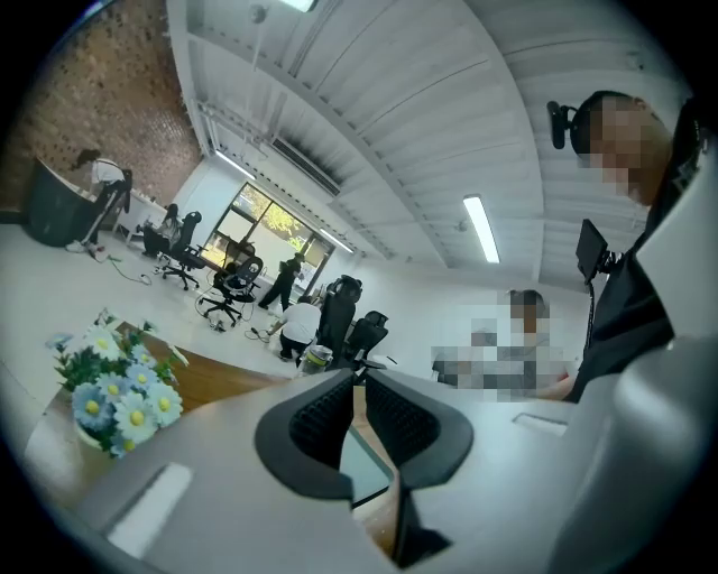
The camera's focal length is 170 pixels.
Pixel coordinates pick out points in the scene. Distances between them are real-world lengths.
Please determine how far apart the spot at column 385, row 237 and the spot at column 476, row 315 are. 2.73 m.
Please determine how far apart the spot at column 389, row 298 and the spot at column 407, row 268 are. 0.92 m.
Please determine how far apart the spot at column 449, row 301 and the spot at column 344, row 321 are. 2.74 m.
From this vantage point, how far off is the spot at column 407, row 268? 4.23 m.
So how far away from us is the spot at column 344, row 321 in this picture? 1.06 m.
